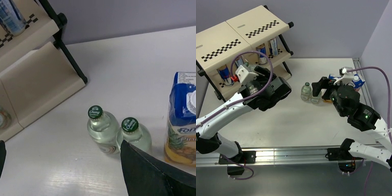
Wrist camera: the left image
Relative to the gripper, the pineapple carton @ (195, 120) is on the right.
The forward distance from the fingertips along the approach axis to the pineapple carton @ (195, 120) is 79 millimeters.
